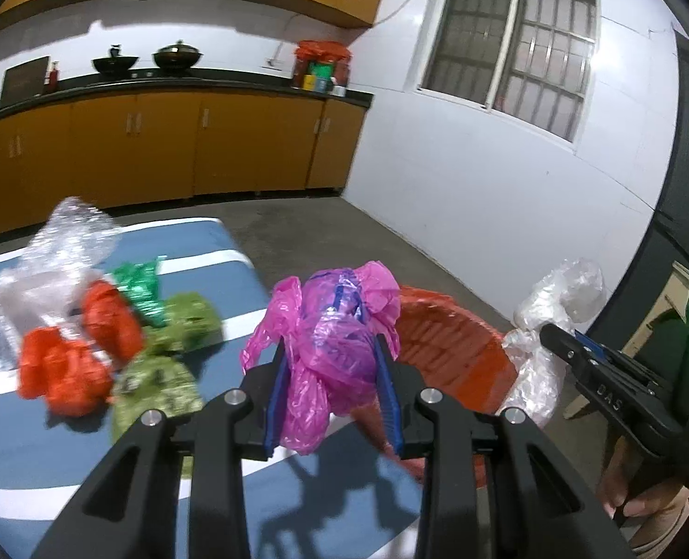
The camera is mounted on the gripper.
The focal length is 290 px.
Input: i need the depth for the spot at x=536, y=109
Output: 114.3 cm
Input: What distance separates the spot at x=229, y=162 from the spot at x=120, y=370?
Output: 161.7 cm
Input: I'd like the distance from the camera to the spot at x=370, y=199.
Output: 202.5 cm
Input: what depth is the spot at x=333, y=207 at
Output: 202.4 cm
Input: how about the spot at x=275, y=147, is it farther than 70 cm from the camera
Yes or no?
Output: yes
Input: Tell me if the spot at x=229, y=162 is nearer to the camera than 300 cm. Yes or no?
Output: yes
